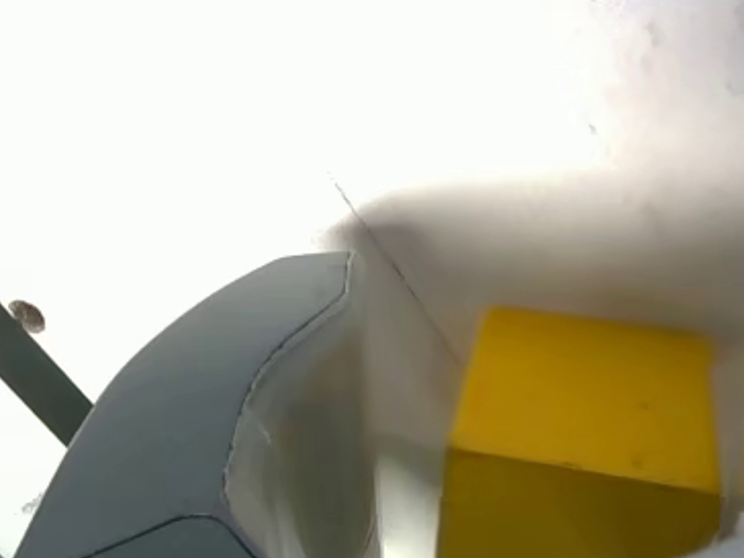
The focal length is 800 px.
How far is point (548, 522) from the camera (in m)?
0.12
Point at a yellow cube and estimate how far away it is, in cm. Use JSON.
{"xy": [585, 450], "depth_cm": 11.7}
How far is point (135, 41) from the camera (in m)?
0.14
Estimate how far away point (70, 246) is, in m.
0.17
